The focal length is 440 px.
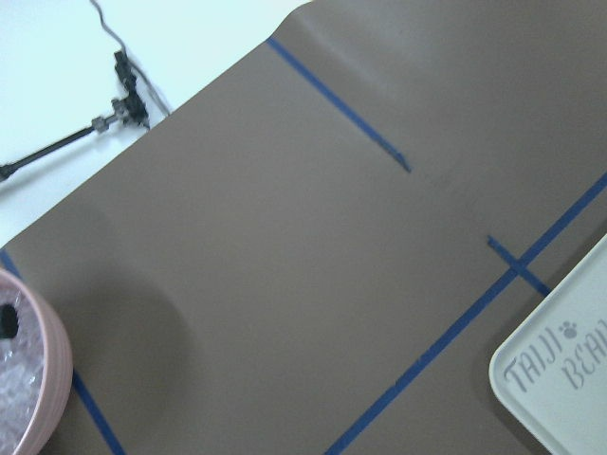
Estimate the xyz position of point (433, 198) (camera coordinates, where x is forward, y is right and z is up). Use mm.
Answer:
(483, 142, 35)

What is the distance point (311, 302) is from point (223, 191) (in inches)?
6.55

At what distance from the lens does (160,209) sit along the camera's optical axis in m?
0.507

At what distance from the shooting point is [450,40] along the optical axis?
1.835 feet

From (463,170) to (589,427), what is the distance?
27.4 centimetres

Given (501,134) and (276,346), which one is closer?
(276,346)

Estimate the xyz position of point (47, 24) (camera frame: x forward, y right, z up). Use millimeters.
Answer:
(738, -431, 347)

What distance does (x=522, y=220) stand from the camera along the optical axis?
465 millimetres

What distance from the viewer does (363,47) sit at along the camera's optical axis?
22.31 inches

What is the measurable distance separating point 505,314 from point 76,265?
456mm

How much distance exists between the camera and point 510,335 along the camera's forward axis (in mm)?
424

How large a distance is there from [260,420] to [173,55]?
0.552m

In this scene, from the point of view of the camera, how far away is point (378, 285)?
1.484 feet

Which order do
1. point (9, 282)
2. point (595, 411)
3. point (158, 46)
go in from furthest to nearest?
point (158, 46) → point (9, 282) → point (595, 411)

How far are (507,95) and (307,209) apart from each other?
0.908ft

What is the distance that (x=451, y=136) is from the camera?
509 millimetres

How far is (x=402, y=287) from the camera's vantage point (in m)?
0.450

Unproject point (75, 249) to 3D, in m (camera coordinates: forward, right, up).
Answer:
(0.497, -0.257, -0.022)

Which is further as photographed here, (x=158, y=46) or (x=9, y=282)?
(x=158, y=46)

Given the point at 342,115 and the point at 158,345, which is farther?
the point at 342,115

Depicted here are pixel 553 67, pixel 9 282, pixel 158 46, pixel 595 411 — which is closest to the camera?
pixel 595 411

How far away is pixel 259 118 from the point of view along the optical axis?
54.1 cm

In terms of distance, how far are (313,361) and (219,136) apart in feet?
0.945
